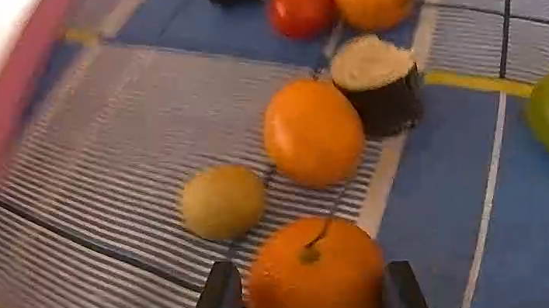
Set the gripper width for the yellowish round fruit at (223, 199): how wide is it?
0.028 metres
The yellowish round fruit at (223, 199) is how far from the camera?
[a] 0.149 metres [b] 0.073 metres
[a] 0.149 metres
